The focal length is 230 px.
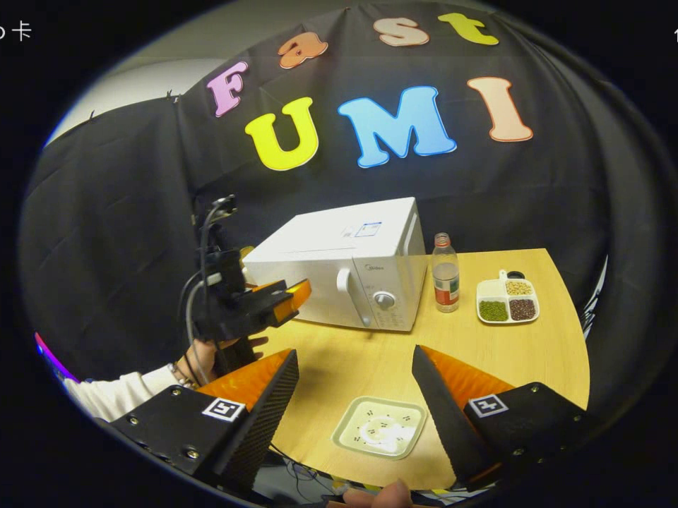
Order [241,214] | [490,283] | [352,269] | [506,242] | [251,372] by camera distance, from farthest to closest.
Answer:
[241,214]
[506,242]
[490,283]
[352,269]
[251,372]

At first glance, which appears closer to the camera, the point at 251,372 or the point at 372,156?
the point at 251,372

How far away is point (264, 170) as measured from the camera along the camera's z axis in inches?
34.26

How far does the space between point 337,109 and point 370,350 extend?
841 mm

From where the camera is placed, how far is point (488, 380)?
0.266ft

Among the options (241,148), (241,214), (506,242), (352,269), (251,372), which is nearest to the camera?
(251,372)

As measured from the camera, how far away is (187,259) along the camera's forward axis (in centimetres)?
103.8

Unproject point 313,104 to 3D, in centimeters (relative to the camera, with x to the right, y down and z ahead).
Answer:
(-10.2, -62.1, 65.4)

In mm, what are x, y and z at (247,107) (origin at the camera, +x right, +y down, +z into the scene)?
(-407, -715, 723)

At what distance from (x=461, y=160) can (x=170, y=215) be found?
1.321 metres

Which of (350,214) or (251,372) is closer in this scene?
(251,372)

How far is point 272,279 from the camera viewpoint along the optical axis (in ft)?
1.711

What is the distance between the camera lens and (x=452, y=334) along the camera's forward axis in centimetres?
41.4

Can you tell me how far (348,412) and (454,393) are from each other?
35.1 cm

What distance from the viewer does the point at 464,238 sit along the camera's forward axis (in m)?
0.717

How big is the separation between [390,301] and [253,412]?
36.8 cm

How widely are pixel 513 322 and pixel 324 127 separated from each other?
2.853 feet

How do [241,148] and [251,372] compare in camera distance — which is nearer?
[251,372]

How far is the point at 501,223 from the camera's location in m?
0.623

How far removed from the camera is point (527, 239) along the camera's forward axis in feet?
1.962

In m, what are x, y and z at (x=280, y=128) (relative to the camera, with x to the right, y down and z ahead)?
(-0.240, -0.562, 0.746)

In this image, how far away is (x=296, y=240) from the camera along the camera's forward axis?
54.7 centimetres

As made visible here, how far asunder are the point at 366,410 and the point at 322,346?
219 millimetres
